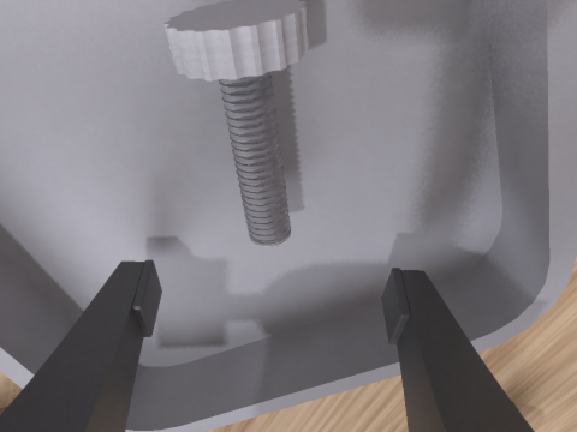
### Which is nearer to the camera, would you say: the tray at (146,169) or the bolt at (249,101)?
bolt

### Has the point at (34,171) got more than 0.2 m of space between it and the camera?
No

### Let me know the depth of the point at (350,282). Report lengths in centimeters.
15.7

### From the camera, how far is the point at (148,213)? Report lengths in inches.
5.2

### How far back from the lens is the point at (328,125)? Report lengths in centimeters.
12.1

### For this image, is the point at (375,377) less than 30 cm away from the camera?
Yes

